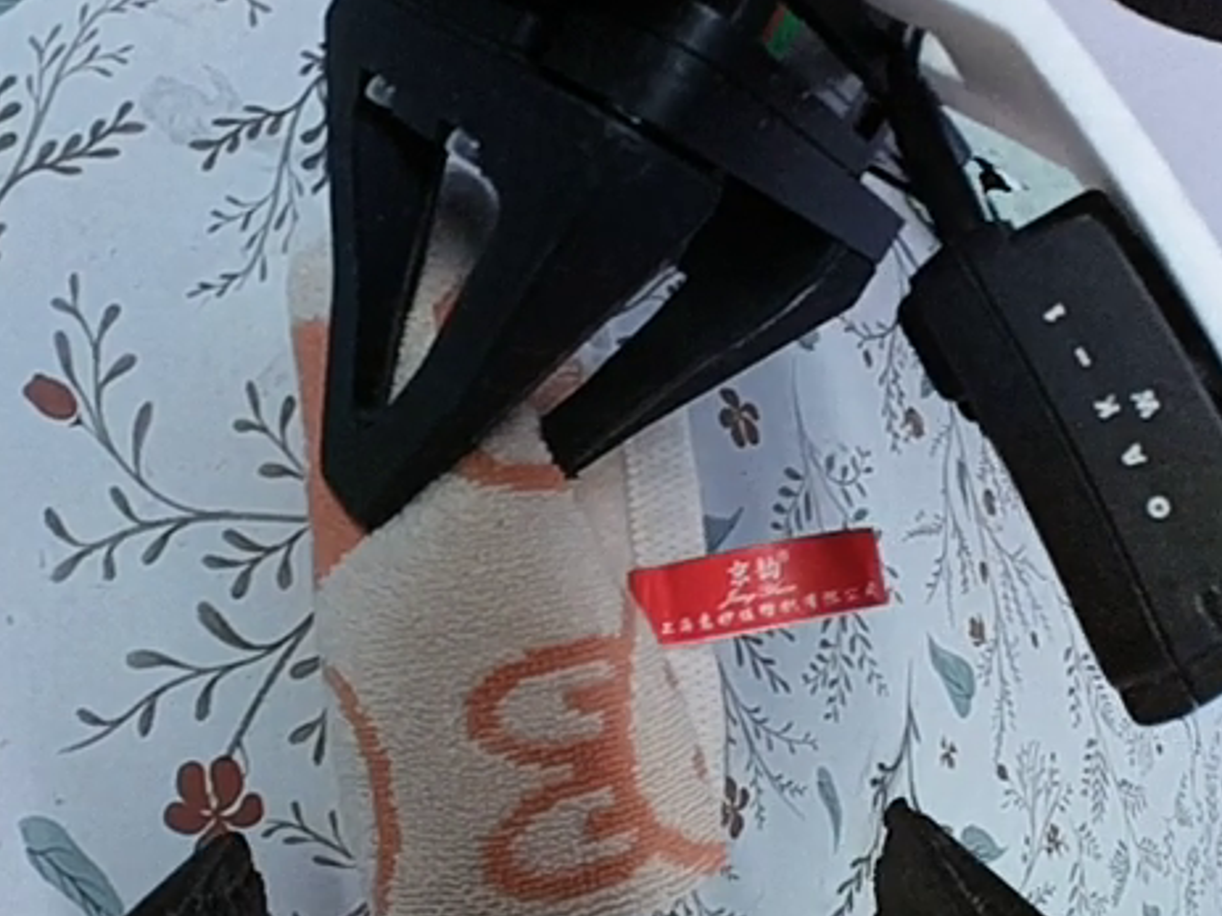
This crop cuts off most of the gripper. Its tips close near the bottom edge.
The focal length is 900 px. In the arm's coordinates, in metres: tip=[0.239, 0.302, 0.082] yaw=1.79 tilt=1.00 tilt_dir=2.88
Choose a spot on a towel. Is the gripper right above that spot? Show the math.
Towel: at (531, 751)
Going straight down, the gripper lands at: (463, 860)
Gap right in the picture ~ 0.007 m
Gap up in the picture ~ 0.015 m
Picture right, in the arm's axes = (cos(yaw), sin(yaw)) = (cos(1.79), sin(1.79)) = (-0.217, 0.976)
Picture up, in the arm's axes = (-sin(yaw), cos(yaw)) = (-0.976, -0.217)
Move = gap right * picture right + gap up * picture up = 0.007 * (-0.217, 0.976) + 0.015 * (-0.976, -0.217) = (-0.016, 0.004) m
Target = tip + move = (0.239, 0.302) + (-0.016, 0.004) = (0.223, 0.306) m
Length of the move = sqrt((-0.016)**2 + 0.004**2) = 0.016 m
Lined up (within 0.02 m)? 0.016 < 0.02, so yes
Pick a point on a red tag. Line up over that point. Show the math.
Red tag: at (782, 582)
Going straight down, the gripper lands at: (463, 860)
Gap right in the picture ~ 0.060 m
Gap up in the picture ~ 0.045 m
Picture right, in the arm's axes = (cos(yaw), sin(yaw)) = (cos(1.79), sin(1.79)) = (-0.217, 0.976)
Picture up, in the arm's axes = (-sin(yaw), cos(yaw)) = (-0.976, -0.217)
Move = gap right * picture right + gap up * picture up = 0.060 * (-0.217, 0.976) + 0.045 * (-0.976, -0.217) = (-0.057, 0.049) m
Target = tip + move = (0.239, 0.302) + (-0.057, 0.049) = (0.182, 0.351) m
Length of the move = sqrt((-0.057)**2 + 0.049**2) = 0.075 m
Lined up before moving (within 0.02 m)? 0.075 >= 0.02, so no
